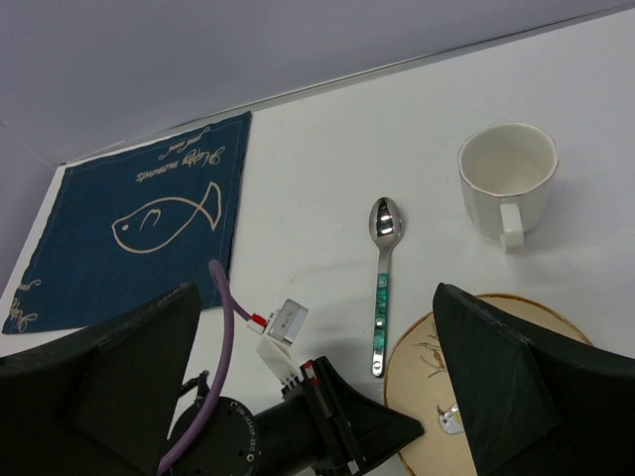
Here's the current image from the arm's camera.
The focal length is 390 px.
**lateral offset of the white ceramic cup from the gripper fingers?
A. right: 19.4 cm B. left: 19.4 cm**
A

**Left of the end effector or right of it, where's the spoon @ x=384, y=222?
A. right B. left**
A

**Quick one: fingertip distance to the plate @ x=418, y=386?
A. 59.8 cm B. 124.9 cm C. 28.6 cm**
C

**If we only count the gripper's forward direction, how far is the white ceramic cup from the fingertips?
A. 23.2 cm B. 44.4 cm**
A

